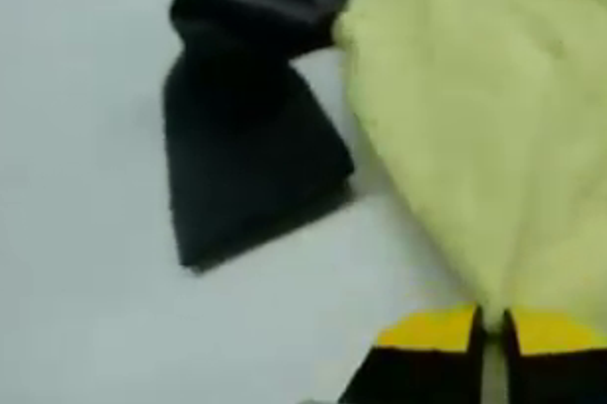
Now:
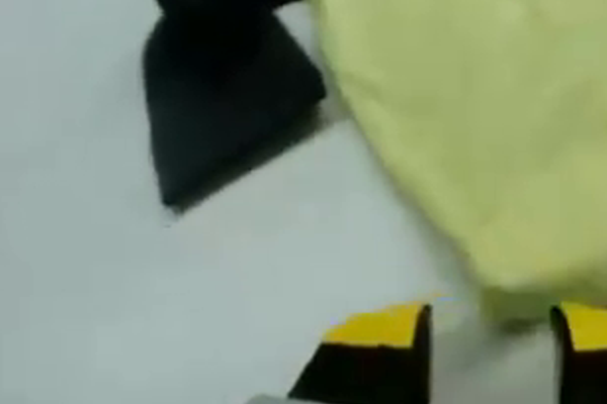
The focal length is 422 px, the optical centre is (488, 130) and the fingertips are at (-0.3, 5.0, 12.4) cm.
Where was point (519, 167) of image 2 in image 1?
[541, 228]
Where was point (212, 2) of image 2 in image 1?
[238, 45]
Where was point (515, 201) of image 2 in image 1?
[536, 262]
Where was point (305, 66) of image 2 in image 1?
[332, 136]
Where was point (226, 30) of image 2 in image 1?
[251, 76]
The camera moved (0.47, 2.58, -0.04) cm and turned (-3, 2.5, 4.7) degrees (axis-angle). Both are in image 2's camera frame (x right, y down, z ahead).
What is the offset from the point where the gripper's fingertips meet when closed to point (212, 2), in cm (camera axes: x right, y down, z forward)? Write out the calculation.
Match in image 1: (238, 45)
Lens distortion: too large to triangulate
Depth ≈ 18.2 cm
Right of the camera ≈ -14.7 cm
Down from the camera ≈ -6.8 cm
Offset = (right, down, depth) − fingertips = (-14.7, -6.8, 18.2) − (-0.3, 5.0, 12.4) = (-14.4, -11.8, 5.8) cm
Between the fingers? no
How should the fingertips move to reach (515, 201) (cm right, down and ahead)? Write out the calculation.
Match in image 1: (536, 262)
Lens distortion: too large to triangulate
Depth ≈ 16.0 cm
Right of the camera = (x − centre x) × depth ÷ focal length = (515 − 488) × 16.0 ÷ 422 = 1.0 cm
Down from the camera = (y − centre y) × depth ÷ focal length = (201 − 130) × 16.0 ÷ 422 = 2.7 cm
Offset = (right, down, depth) − fingertips = (1.0, 2.7, 16.0) − (-0.3, 5.0, 12.4) = (1.3, -2.3, 3.6) cm
Between the fingers? no
